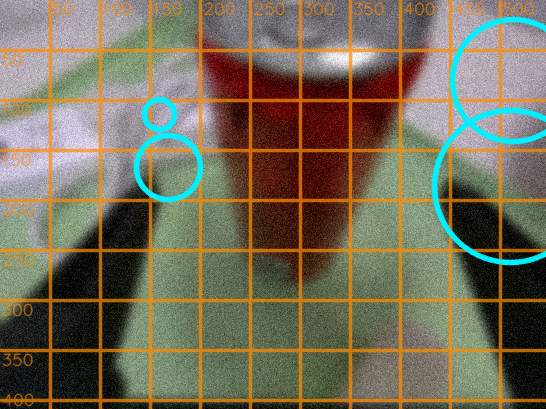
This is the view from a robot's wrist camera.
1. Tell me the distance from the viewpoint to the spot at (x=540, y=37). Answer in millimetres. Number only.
307
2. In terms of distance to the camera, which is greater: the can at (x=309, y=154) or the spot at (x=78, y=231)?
spot at (x=78, y=231)
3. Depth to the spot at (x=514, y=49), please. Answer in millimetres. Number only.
300
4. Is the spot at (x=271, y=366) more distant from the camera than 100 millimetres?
Yep.
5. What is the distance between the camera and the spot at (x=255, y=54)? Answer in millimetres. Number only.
75
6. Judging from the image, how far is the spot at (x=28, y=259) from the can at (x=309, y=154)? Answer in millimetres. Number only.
193
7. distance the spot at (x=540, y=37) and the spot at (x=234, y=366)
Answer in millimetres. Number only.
348
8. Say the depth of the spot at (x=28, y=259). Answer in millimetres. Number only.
208
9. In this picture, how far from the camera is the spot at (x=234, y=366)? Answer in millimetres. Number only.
180
